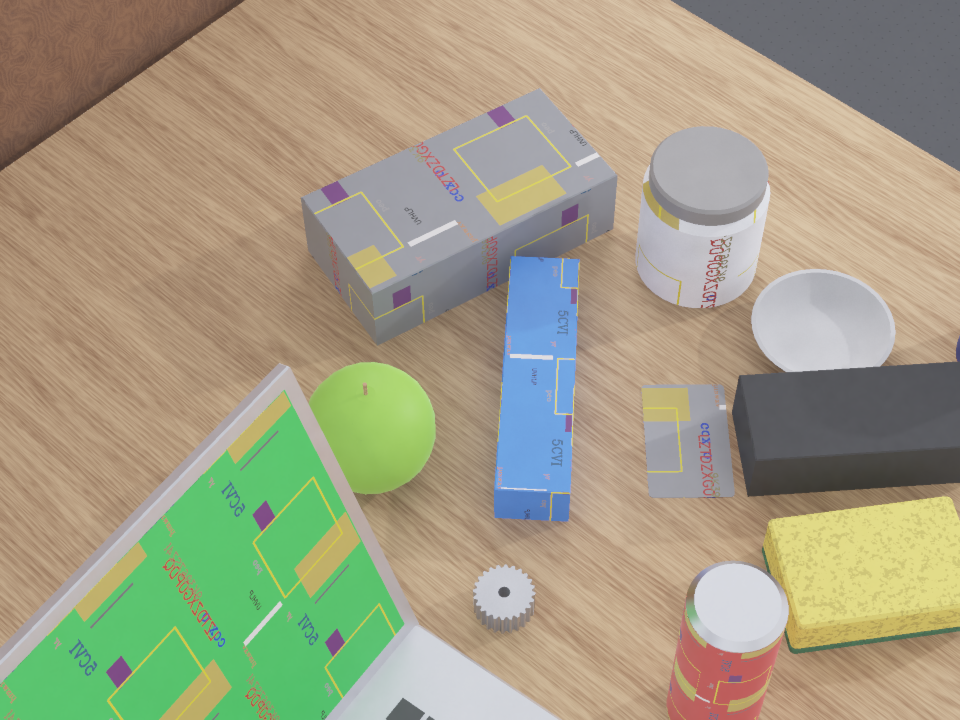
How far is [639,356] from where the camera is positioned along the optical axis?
1.141 meters

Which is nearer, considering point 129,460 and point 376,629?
point 376,629

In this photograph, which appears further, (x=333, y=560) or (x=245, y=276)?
(x=245, y=276)

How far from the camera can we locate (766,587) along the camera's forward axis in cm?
89.0

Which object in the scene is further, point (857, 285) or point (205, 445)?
point (857, 285)

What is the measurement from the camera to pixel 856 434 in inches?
41.42

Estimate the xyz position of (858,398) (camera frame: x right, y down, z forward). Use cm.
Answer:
(23.5, 2.4, 106.7)

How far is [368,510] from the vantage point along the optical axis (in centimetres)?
107.4

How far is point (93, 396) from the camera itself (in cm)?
112.6

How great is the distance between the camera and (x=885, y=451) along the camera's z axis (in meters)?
1.045

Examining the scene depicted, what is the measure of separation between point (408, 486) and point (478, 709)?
16.3 cm

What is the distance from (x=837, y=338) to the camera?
1.143 m

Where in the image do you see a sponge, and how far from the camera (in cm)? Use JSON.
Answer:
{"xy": [867, 573], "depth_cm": 100.5}

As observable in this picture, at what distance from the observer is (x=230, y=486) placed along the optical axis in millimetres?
866

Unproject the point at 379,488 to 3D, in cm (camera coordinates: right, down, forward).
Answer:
(-6.1, 7.8, 104.6)

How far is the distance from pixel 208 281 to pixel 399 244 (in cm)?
14.7

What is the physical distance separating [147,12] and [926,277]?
60.4 centimetres

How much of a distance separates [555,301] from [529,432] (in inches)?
4.09
